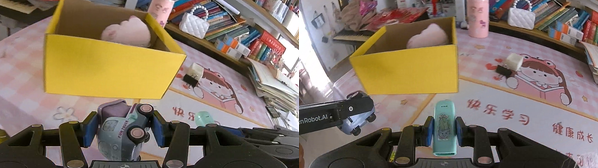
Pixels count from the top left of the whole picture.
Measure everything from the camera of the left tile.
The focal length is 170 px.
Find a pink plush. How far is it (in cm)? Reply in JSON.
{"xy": [127, 32], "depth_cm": 34.8}
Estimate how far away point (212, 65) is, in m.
0.617
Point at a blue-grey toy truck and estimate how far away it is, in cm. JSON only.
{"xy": [122, 132], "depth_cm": 11.4}
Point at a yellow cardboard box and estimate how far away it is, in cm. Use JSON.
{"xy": [107, 69], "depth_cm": 27.0}
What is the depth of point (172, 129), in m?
0.098
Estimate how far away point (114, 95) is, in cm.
31.7
